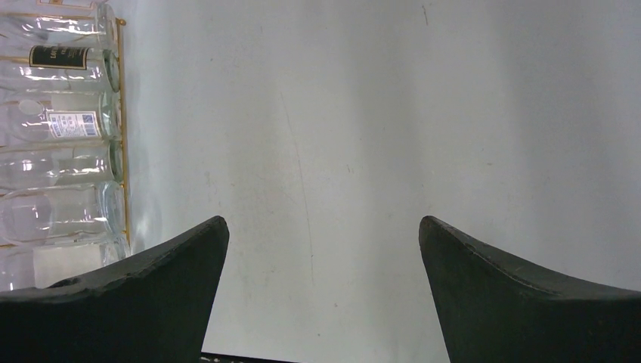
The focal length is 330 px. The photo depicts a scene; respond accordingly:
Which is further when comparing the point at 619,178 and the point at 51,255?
the point at 51,255

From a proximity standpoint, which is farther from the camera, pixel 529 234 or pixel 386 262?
pixel 386 262

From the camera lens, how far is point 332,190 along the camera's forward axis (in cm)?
40.1

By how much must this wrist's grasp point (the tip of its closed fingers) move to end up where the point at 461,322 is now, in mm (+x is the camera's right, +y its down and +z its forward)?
(44, 26, -47)

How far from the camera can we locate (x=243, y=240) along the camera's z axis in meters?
0.464

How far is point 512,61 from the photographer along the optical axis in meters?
0.315

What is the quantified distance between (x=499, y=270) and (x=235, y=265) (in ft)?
1.423

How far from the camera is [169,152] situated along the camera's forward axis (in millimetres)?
556

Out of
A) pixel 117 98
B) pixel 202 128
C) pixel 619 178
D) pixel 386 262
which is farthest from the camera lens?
pixel 117 98

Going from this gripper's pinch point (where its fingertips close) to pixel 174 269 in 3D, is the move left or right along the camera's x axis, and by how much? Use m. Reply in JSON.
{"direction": "left", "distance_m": 0.044}

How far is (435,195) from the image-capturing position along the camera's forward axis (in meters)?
0.342

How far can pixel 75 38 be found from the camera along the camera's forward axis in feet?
1.870

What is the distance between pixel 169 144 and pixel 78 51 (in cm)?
22.9

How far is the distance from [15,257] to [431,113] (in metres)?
0.662

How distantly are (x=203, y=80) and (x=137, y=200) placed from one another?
254 mm

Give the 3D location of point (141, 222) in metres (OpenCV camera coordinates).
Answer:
(-0.326, 0.073, 0.580)

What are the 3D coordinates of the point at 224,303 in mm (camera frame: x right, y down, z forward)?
(-144, 177, 473)

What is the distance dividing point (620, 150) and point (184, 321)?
0.348 m

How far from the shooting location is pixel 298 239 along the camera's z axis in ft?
1.377

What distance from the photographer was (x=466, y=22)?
338 mm

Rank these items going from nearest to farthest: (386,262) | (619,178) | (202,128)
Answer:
(619,178) < (386,262) < (202,128)

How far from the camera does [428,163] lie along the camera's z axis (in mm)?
347

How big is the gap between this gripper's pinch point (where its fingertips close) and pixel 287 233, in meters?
0.287

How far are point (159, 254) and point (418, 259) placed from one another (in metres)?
0.297

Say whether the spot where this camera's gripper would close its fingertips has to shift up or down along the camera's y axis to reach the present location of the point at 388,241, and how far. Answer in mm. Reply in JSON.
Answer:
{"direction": "down", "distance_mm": 48}

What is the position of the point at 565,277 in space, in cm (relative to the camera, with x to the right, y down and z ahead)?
(5.8, 2.3, 7.7)

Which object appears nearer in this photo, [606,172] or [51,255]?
[606,172]
